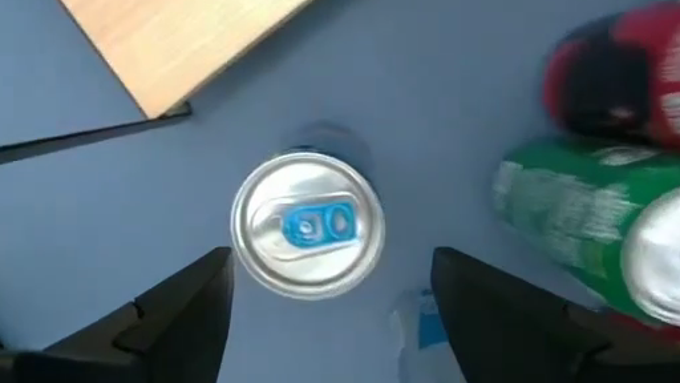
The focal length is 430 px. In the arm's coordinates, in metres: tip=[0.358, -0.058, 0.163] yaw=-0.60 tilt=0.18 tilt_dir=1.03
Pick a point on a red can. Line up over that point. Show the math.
Red can: pixel (647, 75)
Where the gripper would land: (325, 231)
Error right in the image ≈ 0.123 m
Error up in the image ≈ 0.054 m
Image right, in the arm's axes = (cos(yaw), sin(yaw)) = (cos(-0.60), sin(-0.60)) = (0.825, -0.565)
Image up, in the arm's axes = (-sin(yaw), cos(yaw)) = (0.565, 0.825)
Move = error right · image right + error up · image up = 0.123 · (0.825, -0.565) + 0.054 · (0.565, 0.825) = (0.132, -0.025) m
Target = tip + move = (0.358, -0.058) + (0.132, -0.025) = (0.490, -0.083) m
Length of the move = √(0.132² + (-0.025)²) = 0.134 m
Lined up to begin with (within 0.02 m)? 0.134 ≥ 0.02, so no
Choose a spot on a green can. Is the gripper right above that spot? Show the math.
Green can: pixel (590, 221)
Where the gripper would land: (325, 231)
Error right in the image ≈ 0.102 m
Error up in the image ≈ -0.002 m
Image right, in the arm's axes = (cos(yaw), sin(yaw)) = (cos(-0.60), sin(-0.60)) = (0.825, -0.565)
Image up, in the arm's axes = (-sin(yaw), cos(yaw)) = (0.565, 0.825)
Move = error right · image right + error up · image up = 0.102 · (0.825, -0.565) + (-0.002) · (0.565, 0.825) = (0.083, -0.059) m
Target = tip + move = (0.358, -0.058) + (0.083, -0.059) = (0.441, -0.117) m
Length of the move = √(0.083² + (-0.059)²) = 0.102 m
Lined up (within 0.02 m)? 0.102 ≥ 0.02, so no
